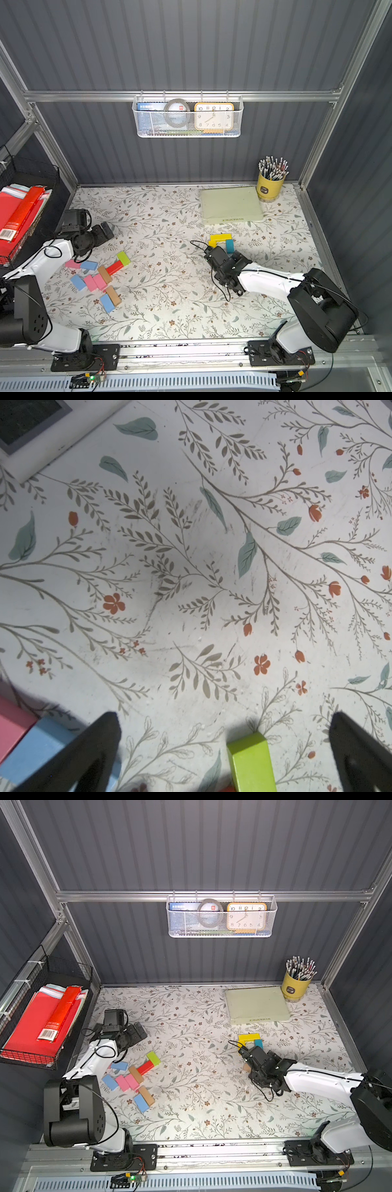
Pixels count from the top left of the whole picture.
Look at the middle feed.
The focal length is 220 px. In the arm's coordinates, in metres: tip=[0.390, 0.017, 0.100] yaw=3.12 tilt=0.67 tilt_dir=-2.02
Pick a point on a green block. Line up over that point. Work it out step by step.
Green block: pixel (249, 766)
Going straight down, the gripper lands at: (190, 681)
Offset right in the image ≈ 0.043 m
Offset up in the image ≈ -0.058 m
Image right, in the arm's axes = (cos(yaw), sin(yaw)) = (cos(3.12), sin(3.12)) = (-1.000, 0.022)
Image up, in the arm's axes = (-sin(yaw), cos(yaw)) = (-0.022, -1.000)
Move = offset right * image right + offset up * image up = 0.043 * (-1.000, 0.022) + (-0.058) * (-0.022, -1.000) = (-0.042, 0.059) m
Target = tip + move = (0.390, 0.017) + (-0.042, 0.059) = (0.348, 0.076) m
Distance to move = sqrt((-0.042)^2 + 0.059^2) = 0.072 m
Lined up before moving (within 0.02 m)? 0.072 >= 0.02, so no
